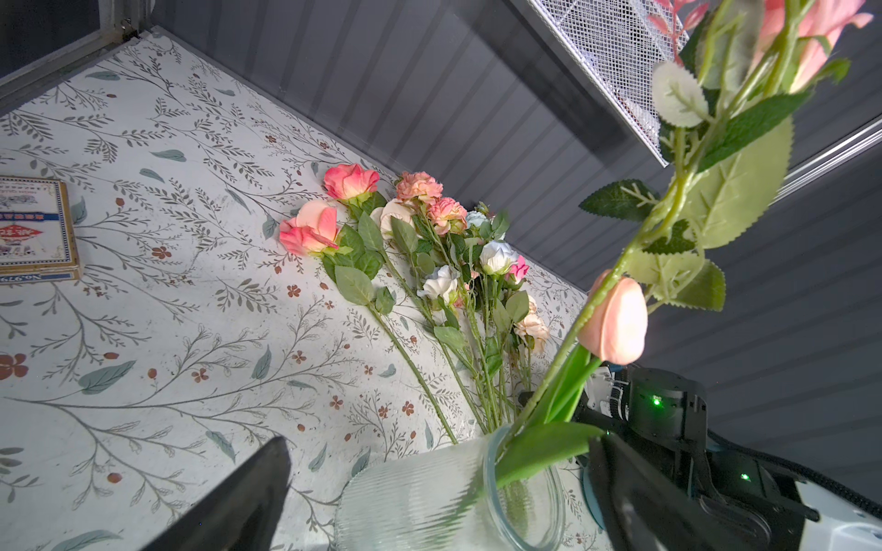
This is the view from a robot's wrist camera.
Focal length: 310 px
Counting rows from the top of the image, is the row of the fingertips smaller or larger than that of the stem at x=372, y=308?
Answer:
larger
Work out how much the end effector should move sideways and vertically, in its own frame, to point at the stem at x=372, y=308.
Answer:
3.5 inches left and 5.4 inches down
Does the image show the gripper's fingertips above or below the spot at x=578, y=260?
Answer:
below
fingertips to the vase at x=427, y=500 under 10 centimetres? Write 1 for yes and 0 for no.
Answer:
0
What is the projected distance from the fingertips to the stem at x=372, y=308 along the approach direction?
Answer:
around 11.7 inches
